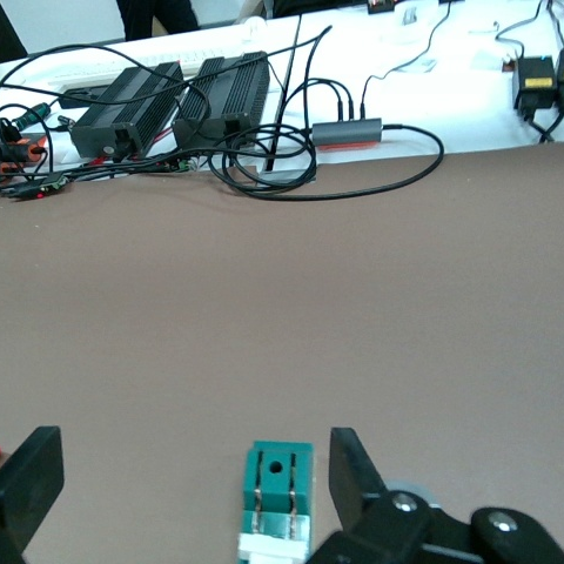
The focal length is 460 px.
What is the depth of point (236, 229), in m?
0.550
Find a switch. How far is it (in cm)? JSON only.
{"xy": [277, 495], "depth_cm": 28.3}
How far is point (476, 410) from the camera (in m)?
0.342
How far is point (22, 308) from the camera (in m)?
0.524
